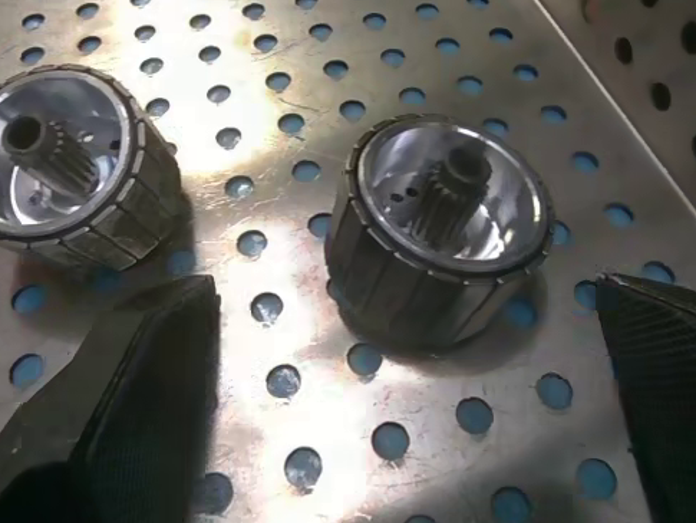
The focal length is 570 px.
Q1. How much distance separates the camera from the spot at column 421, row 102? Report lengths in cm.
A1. The camera is 14.0 centimetres from the spot at column 421, row 102.

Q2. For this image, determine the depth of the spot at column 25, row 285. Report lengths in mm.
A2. It's roughly 115 millimetres from the lens.

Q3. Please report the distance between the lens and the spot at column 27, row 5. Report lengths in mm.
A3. Around 160 millimetres.

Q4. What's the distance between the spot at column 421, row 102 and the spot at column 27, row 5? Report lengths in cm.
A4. 11.9 centimetres or so.

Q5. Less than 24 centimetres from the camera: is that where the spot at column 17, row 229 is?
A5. Yes.

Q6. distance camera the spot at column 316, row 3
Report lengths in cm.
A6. 15.9 centimetres from the camera.

